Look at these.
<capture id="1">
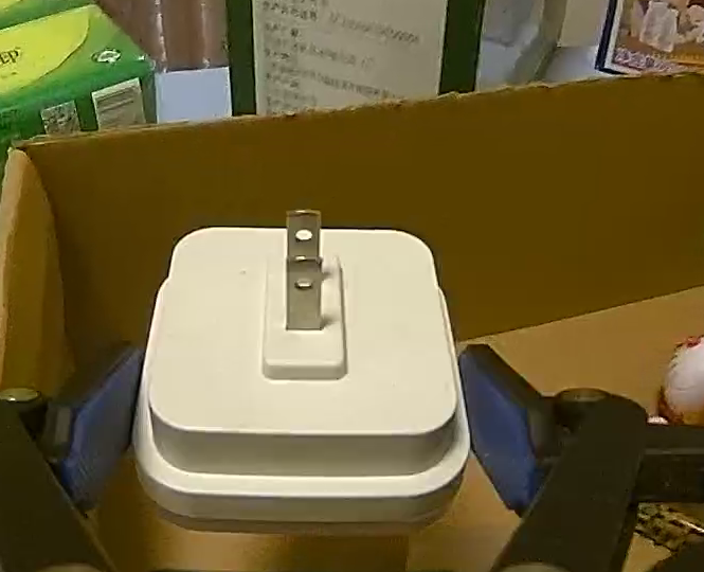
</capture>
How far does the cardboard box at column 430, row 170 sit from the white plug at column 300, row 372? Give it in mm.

155 millimetres.

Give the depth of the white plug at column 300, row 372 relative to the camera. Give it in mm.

131 millimetres.

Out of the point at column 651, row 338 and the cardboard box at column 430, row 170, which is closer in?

The cardboard box at column 430, row 170.

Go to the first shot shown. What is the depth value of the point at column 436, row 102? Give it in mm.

254 millimetres.

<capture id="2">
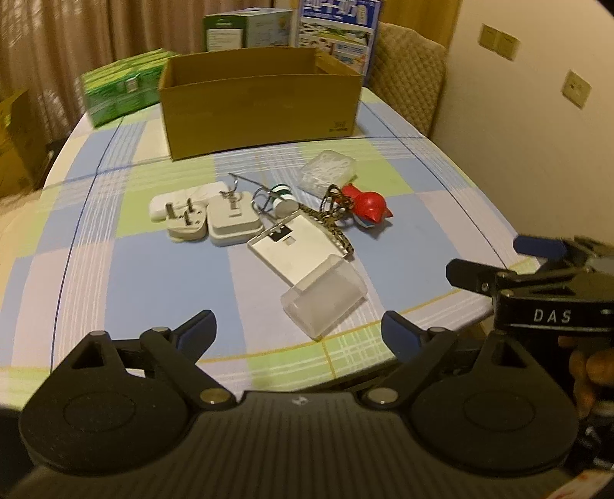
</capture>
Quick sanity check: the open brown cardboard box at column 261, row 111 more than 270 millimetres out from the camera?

Yes.

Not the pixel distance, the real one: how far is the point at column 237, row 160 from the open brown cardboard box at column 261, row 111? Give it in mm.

89 millimetres.

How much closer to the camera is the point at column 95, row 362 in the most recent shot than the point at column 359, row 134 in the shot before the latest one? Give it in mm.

184 millimetres.

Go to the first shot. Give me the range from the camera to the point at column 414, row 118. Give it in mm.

256 millimetres.

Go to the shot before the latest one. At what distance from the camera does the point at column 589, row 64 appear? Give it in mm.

541 millimetres.

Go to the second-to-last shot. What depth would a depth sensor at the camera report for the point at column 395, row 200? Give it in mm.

278 millimetres.

